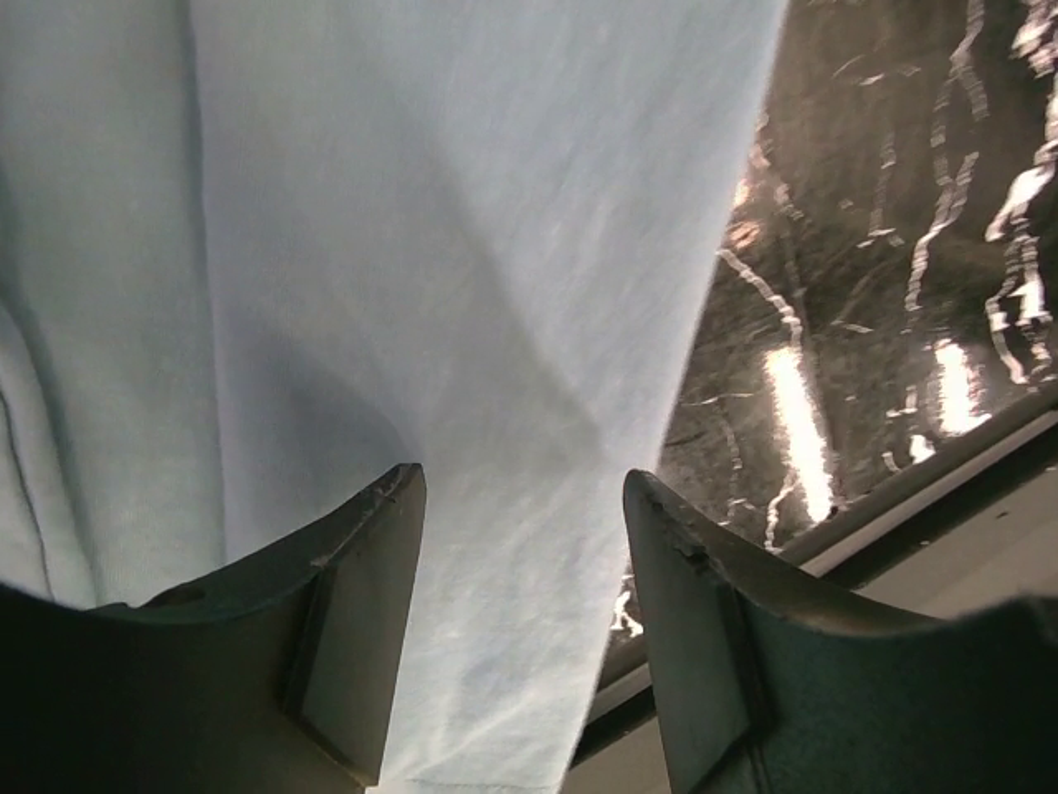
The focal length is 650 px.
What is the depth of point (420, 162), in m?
0.128
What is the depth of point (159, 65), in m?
0.108
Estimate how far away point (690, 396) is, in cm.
17.5
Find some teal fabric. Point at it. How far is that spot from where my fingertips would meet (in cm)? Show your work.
Where the fingertips would meet: at (523, 487), depth ≈ 14.9 cm
Teal fabric: at (324, 243), depth ≈ 12.9 cm
Forward = object depth - fingertip depth = 12.9 - 14.9 = -2.0 cm
Right of the fingertips ≈ -4.0 cm
Down from the fingertips ≈ -5.1 cm
Distance = √(forward² + right² + down²) = √((-2.0)² + (-4.0)² + (-5.1)²) = 6.8 cm
